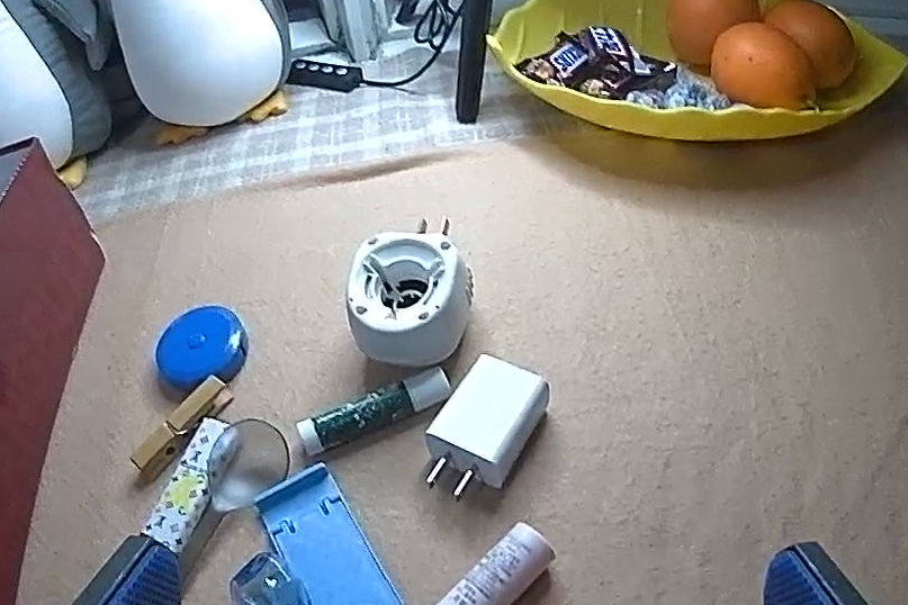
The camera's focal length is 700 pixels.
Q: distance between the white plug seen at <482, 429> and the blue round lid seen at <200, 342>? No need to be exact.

Taking depth into account, the white plug seen at <482, 429> and the blue round lid seen at <200, 342> are 6 inches apart.

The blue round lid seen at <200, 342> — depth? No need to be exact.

The estimated depth of the blue round lid seen at <200, 342> from the camera is 13 inches.

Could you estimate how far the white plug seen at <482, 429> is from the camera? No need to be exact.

Seen from the camera, the white plug seen at <482, 429> lies at a depth of 11 inches.

